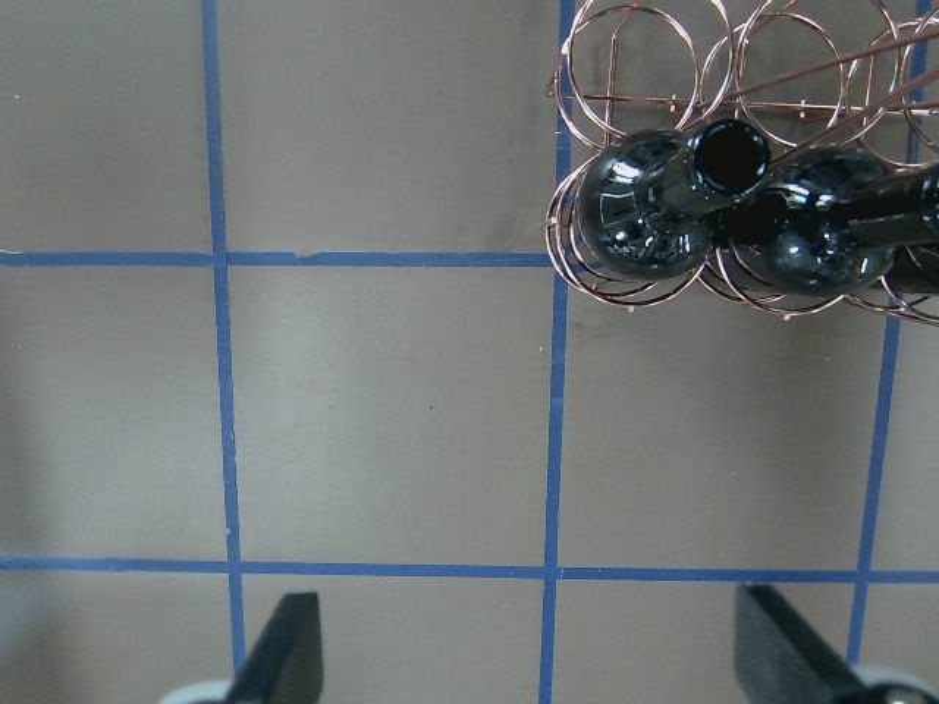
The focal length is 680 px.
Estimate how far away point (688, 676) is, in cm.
53.2
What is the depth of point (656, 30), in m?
0.453
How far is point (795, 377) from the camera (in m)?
0.490
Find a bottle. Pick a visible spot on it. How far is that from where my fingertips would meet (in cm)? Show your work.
Where the fingertips would meet: at (524, 602), depth ≈ 16.0 cm
Bottle: at (823, 231), depth ≈ 29.8 cm
Forward = object depth - fingertip depth = 29.8 - 16.0 = 13.8 cm
Right of the fingertips ≈ 14.1 cm
Down from the fingertips ≈ -11.1 cm
Total distance = sqrt(forward^2 + right^2 + down^2) = sqrt(13.8^2 + 14.1^2 + (-11.1)^2) = 22.6 cm
